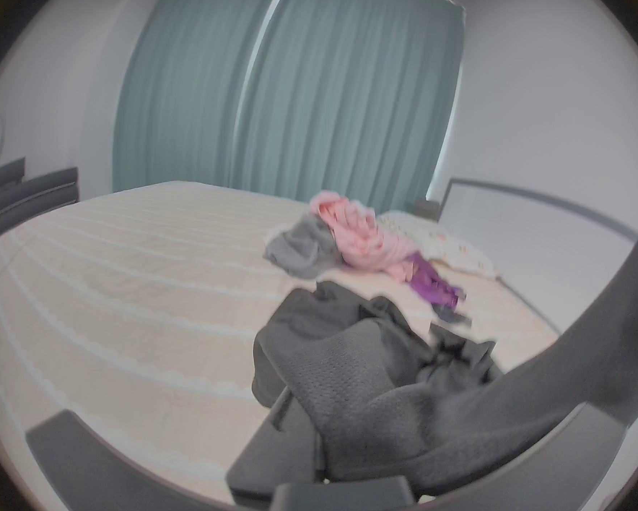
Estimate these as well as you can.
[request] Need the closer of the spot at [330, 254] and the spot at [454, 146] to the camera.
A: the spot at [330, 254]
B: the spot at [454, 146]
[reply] A
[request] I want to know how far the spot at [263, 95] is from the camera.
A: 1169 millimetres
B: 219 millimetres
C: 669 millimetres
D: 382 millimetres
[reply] A
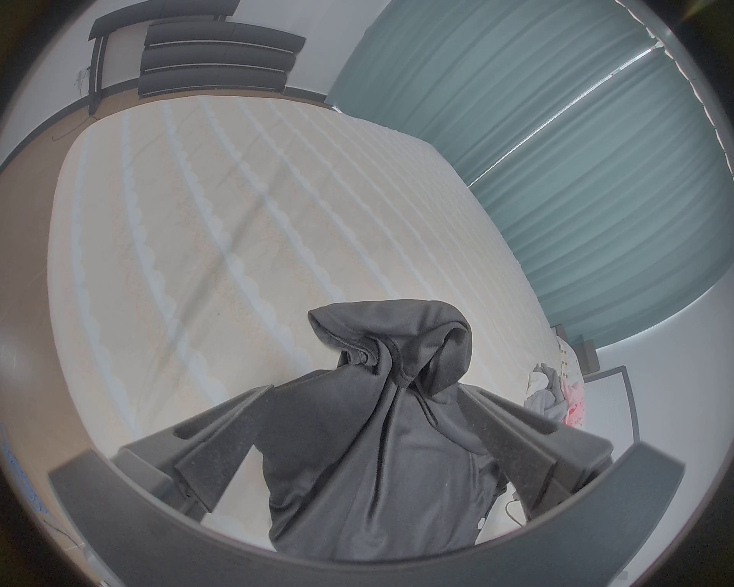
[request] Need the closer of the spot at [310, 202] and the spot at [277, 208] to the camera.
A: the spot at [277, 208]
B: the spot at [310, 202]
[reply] A
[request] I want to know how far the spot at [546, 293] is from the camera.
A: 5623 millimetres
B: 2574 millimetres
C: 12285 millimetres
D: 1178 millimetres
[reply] D
